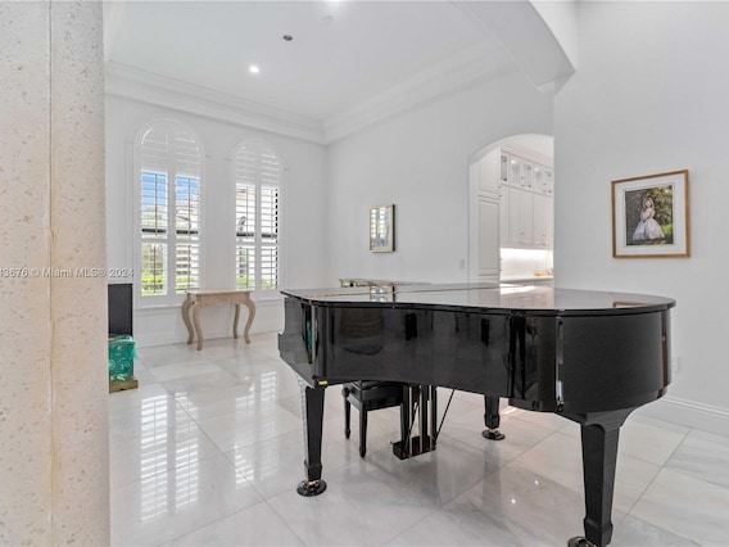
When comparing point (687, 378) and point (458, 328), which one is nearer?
point (458, 328)

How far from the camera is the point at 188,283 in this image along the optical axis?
555 cm

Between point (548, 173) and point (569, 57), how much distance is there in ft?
11.1

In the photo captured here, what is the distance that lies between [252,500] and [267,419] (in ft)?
3.42

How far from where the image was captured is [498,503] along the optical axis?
1874 mm

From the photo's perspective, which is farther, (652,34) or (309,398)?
(652,34)

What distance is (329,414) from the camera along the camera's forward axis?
10.2 ft

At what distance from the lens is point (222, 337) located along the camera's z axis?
5.90 meters

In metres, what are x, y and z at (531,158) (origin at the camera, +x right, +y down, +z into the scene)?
(2.45, -1.68, 5.80)

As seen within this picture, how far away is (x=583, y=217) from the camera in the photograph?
10.5 ft

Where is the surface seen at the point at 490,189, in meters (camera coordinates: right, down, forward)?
(1.57, -1.04, 4.96)

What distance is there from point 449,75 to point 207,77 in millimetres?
2964

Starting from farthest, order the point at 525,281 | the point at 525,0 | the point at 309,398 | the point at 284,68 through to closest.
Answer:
the point at 525,281
the point at 284,68
the point at 525,0
the point at 309,398

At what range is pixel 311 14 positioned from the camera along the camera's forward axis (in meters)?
3.72

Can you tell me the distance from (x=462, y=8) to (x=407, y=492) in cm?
306

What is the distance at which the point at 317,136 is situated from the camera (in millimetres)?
6613

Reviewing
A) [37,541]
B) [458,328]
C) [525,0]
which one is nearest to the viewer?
[37,541]

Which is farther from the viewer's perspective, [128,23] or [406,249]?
[406,249]

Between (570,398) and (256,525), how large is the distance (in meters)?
1.40

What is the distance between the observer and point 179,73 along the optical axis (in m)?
5.00

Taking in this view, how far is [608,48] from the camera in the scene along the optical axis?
9.84 feet

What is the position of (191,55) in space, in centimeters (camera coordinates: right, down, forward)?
(-190, -240, 454)

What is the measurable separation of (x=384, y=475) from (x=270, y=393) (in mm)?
1672
